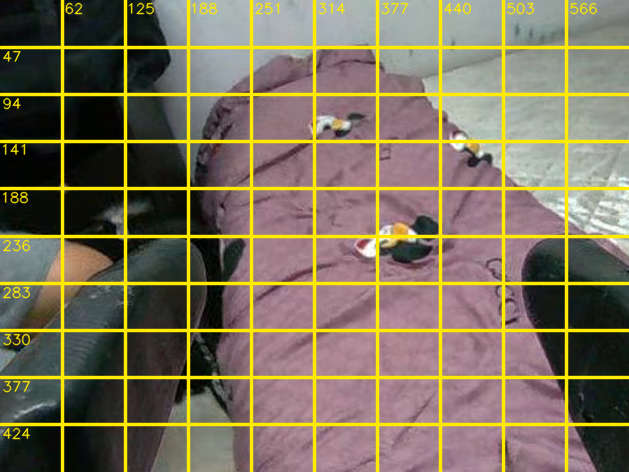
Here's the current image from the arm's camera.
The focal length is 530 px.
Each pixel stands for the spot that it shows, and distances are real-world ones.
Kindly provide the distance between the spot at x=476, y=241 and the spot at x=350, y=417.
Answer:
30.3 cm
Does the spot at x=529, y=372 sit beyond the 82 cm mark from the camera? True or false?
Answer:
False
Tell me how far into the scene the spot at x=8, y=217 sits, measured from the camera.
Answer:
100.4 cm
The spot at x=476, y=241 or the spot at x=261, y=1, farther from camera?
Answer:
The spot at x=261, y=1
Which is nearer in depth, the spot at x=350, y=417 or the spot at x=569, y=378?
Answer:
The spot at x=569, y=378
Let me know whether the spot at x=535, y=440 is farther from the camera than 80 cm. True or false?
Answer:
False
